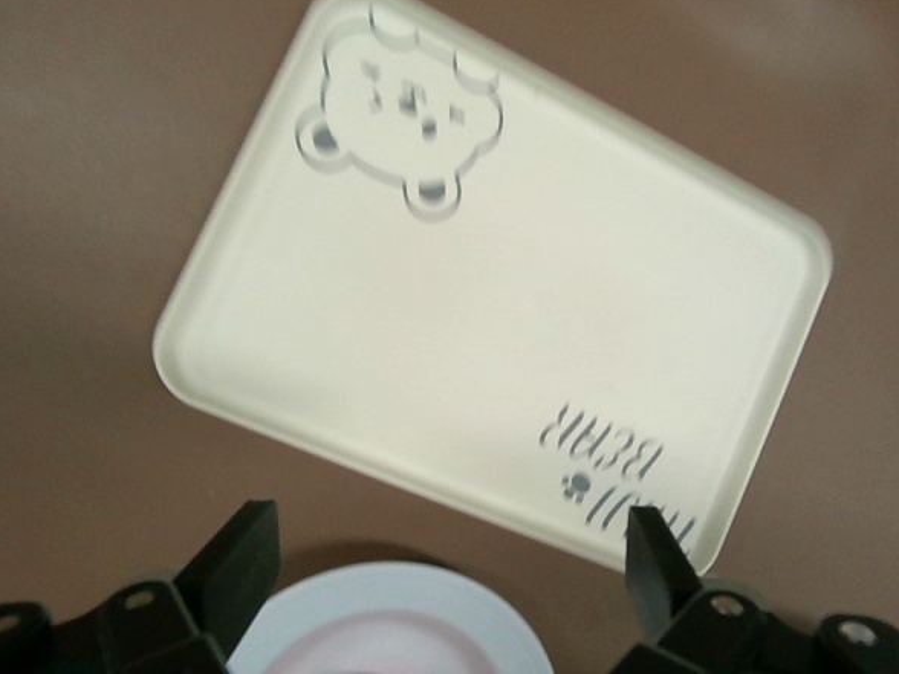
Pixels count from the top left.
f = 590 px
How should I move — left/right, up/down — so the gripper aims at the plate at [379, 616] (cm)?
Correction is 5.5 centimeters left and 13.1 centimeters down.
